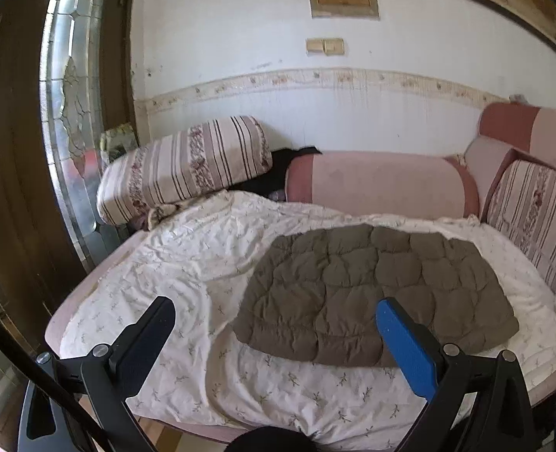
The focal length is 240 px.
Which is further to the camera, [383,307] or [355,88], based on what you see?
[355,88]

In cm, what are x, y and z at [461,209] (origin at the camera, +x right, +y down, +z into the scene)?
(74.4, -6.9, 76.2)

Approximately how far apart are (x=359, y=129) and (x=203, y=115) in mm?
799

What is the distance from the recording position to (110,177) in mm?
885

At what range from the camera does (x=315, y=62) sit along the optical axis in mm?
923

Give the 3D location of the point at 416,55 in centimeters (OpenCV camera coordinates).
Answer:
(67.1, -82.6, 78.5)

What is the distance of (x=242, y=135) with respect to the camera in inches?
35.18

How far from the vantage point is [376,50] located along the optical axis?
2.728 ft

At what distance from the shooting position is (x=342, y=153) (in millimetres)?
1016

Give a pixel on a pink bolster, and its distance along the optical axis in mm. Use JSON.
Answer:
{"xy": [378, 183], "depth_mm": 832}

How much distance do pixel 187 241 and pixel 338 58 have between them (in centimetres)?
102.8

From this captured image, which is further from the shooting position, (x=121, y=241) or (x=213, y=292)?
(x=121, y=241)

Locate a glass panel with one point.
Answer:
(71, 124)

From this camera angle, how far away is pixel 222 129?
3.081 feet

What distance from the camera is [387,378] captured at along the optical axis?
0.303 m

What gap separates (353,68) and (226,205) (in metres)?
0.858

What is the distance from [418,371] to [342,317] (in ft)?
0.970

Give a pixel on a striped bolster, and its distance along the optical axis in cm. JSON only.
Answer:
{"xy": [185, 167], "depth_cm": 85.3}

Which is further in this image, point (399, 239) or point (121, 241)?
point (121, 241)

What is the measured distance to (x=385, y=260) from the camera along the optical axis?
0.427 meters

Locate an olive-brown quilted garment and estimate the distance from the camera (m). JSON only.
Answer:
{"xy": [375, 295], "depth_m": 0.363}
